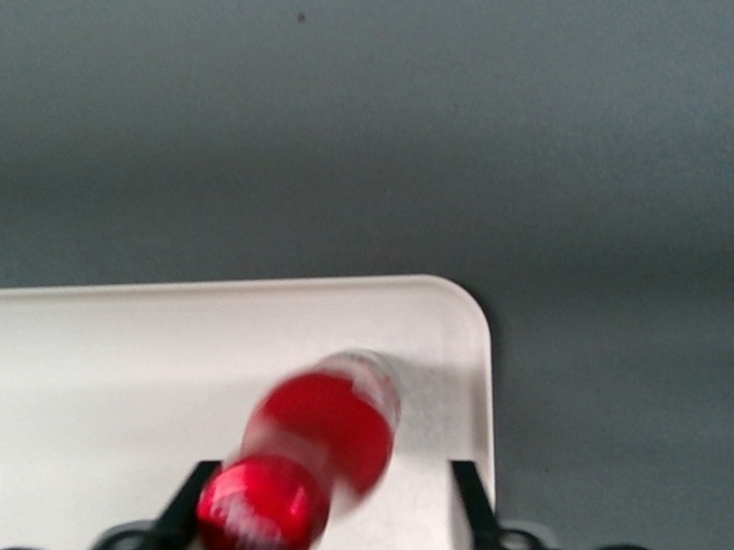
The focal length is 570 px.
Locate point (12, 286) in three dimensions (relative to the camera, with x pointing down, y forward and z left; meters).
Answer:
(0.006, 0.320, 0.201)

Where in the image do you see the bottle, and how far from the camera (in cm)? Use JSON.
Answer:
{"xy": [321, 445], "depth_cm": 15.6}

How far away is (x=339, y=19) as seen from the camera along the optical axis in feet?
1.045

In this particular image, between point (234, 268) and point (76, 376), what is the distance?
0.354ft

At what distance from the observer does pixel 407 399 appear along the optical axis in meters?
0.299

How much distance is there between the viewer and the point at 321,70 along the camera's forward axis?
317mm

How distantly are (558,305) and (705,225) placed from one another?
0.285 feet

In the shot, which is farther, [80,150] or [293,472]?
[80,150]

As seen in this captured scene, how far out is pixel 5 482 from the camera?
1.025 feet

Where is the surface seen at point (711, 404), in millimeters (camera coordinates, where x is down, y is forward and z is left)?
(67, 290, -177)

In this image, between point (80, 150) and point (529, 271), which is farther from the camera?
point (80, 150)

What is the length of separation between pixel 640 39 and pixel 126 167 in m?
0.289

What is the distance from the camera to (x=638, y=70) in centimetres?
30.5

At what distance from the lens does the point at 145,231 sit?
31.7 centimetres

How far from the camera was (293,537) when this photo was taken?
0.397 feet

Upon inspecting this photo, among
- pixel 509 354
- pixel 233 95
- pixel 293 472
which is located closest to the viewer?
pixel 293 472

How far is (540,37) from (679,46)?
7.3 centimetres

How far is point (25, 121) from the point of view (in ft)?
1.072
